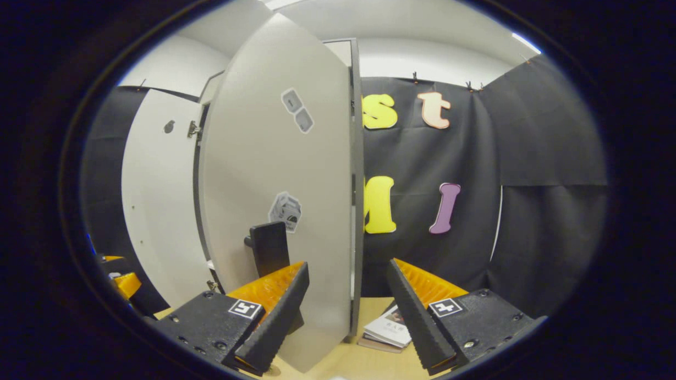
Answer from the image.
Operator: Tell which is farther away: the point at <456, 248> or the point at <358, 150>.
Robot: The point at <456, 248> is further.
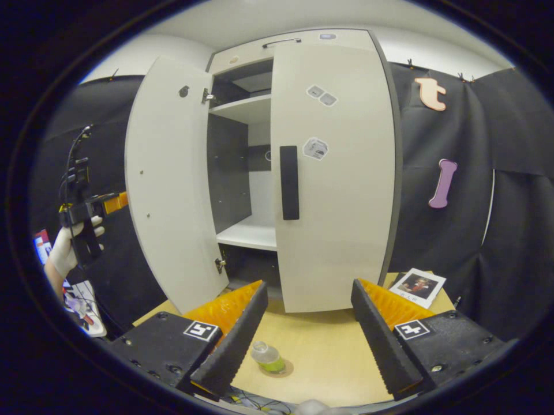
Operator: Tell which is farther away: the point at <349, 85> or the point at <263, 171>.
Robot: The point at <263, 171> is further.
